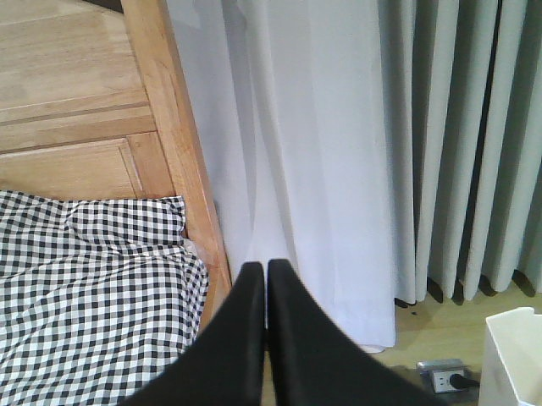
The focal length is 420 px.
- estimated depth of pixel [292, 86]: 0.86 m
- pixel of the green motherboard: green motherboard not found
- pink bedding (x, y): not in this picture
- depth reading for the bedding @ [94, 288]: 0.72 m
